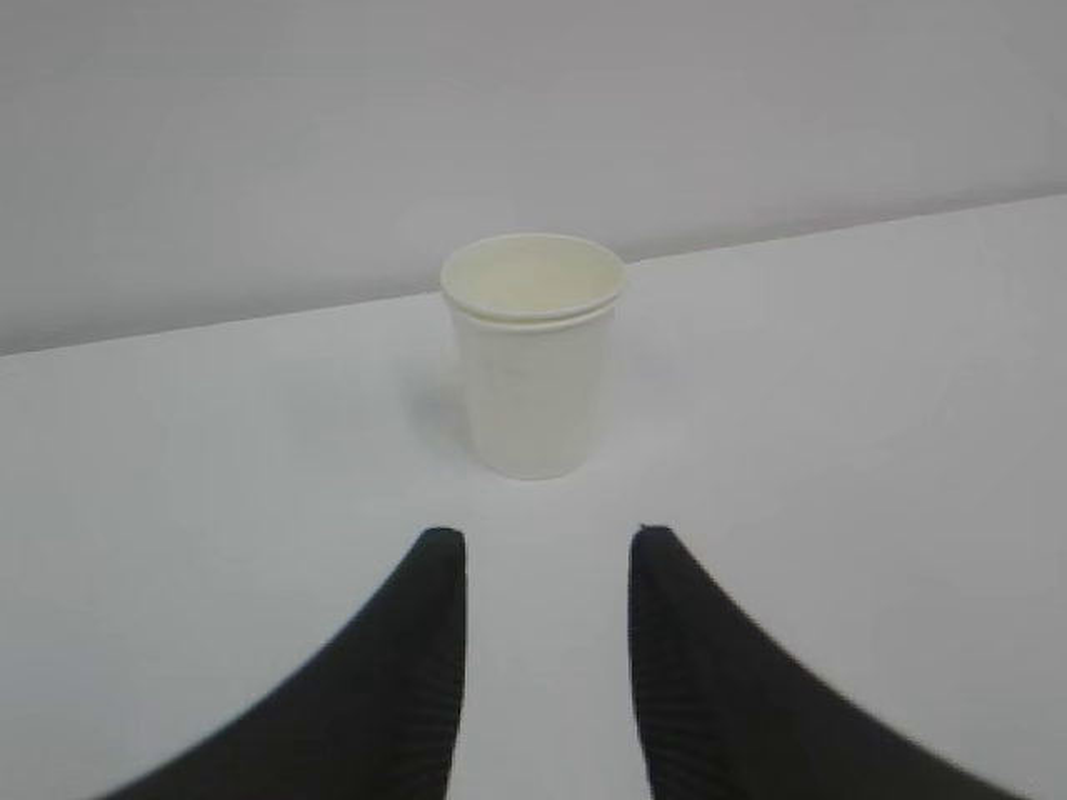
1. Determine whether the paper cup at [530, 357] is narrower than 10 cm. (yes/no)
yes
